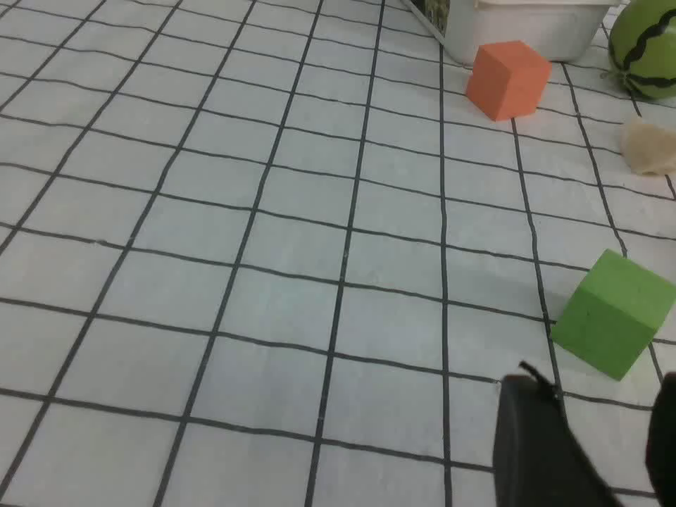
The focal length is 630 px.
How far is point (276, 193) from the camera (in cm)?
31.8
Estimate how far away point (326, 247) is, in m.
0.297
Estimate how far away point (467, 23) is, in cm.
42.1
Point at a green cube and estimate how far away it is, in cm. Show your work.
Pixel: (613, 313)
Edges: (584, 361), (644, 268)
Span in the image = sqrt((644 - 584)^2 + (361 - 268)^2) = 111 px
Physical span ≈ 4.7 cm
Depth = focal length * physical span / span in the image = 630 * 4.7 / 111 = 26.7 cm
